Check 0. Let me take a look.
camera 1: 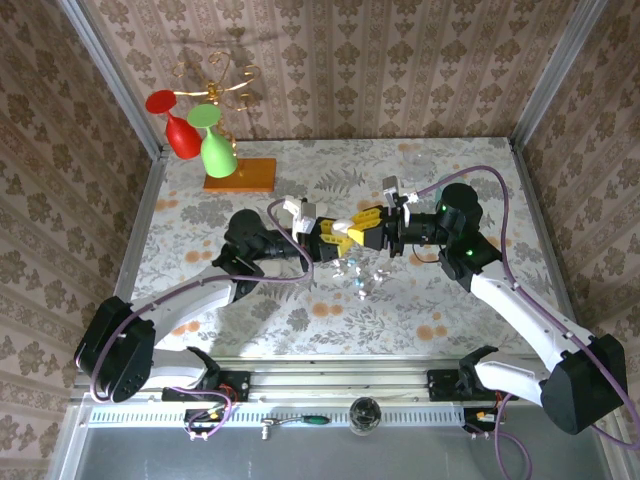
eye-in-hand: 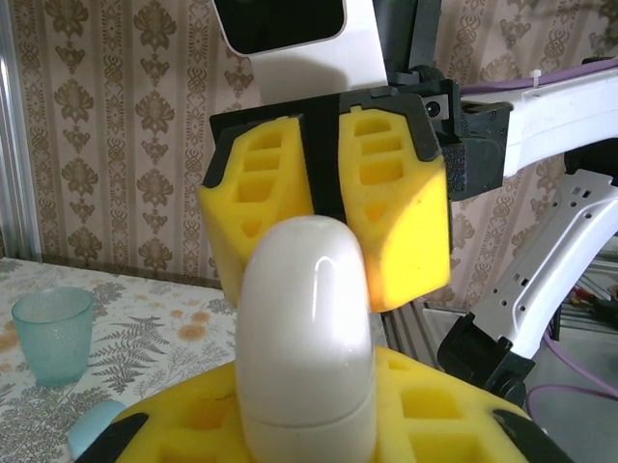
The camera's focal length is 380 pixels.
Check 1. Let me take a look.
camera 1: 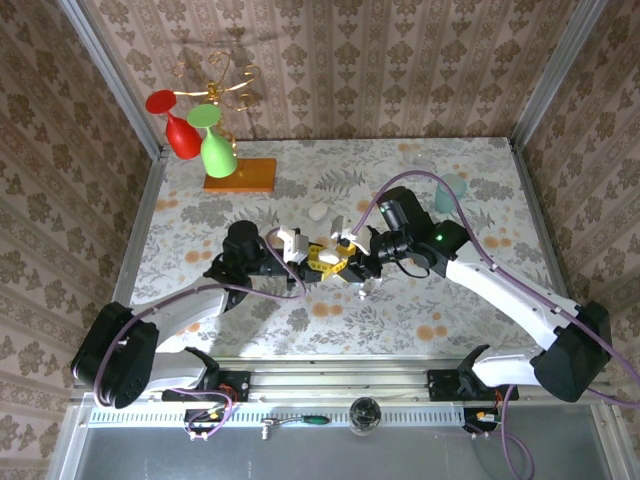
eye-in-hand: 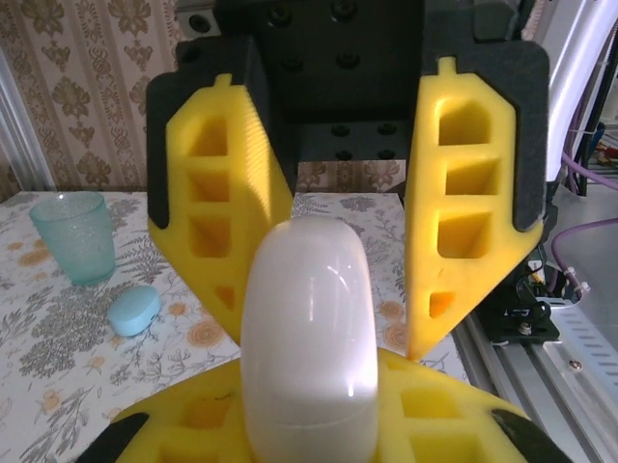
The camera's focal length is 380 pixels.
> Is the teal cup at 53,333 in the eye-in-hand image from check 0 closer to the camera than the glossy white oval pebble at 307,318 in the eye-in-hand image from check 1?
No.
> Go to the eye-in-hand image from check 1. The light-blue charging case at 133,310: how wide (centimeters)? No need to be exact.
6 centimetres.
